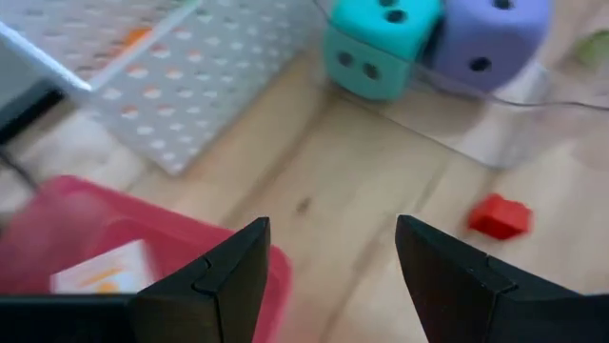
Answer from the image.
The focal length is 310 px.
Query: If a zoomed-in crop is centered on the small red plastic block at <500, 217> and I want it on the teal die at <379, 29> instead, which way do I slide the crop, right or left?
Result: left
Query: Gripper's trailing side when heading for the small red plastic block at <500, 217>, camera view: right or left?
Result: left
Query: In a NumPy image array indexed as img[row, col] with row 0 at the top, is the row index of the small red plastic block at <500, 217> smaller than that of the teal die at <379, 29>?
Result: no
